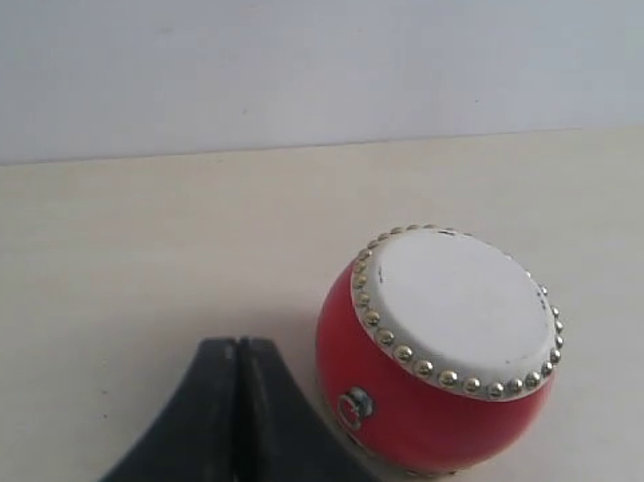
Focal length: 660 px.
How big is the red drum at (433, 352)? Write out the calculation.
Physical span ≈ 15.0 cm
Edges: (376, 453), (493, 248)
Span in pixels = √((493 - 376)² + (453 - 248)²) = 236 px
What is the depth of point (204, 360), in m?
0.105
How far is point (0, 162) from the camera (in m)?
0.590
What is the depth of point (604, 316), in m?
0.558
